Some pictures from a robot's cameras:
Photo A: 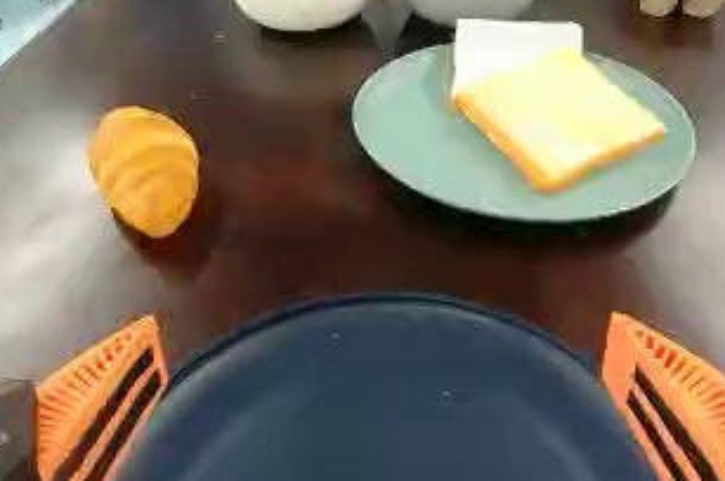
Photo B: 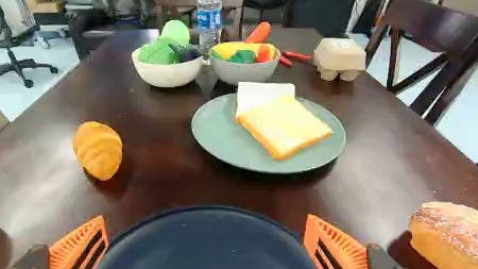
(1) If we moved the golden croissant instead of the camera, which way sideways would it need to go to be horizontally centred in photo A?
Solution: right
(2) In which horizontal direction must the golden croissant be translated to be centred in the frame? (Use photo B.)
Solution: right
